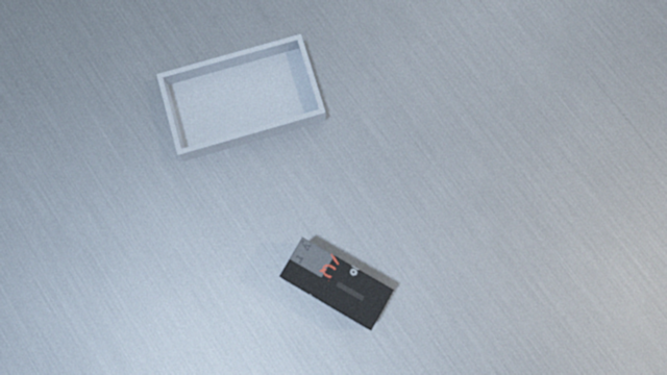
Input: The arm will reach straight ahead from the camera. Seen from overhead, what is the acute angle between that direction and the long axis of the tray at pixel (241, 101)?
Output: 73 degrees
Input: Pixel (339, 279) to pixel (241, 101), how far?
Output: 122 millimeters
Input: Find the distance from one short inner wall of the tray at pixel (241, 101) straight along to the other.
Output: 79 millimeters
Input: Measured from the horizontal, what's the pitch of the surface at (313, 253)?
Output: 0 degrees
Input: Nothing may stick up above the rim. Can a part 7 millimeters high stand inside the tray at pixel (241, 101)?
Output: Yep
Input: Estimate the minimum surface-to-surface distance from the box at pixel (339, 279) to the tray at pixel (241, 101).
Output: 65 millimeters
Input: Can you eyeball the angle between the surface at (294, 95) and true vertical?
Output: 90 degrees
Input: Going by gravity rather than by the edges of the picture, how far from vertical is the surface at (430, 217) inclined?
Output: 90 degrees
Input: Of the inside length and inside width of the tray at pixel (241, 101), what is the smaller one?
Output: 44 millimeters
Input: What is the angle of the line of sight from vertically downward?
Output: 12 degrees
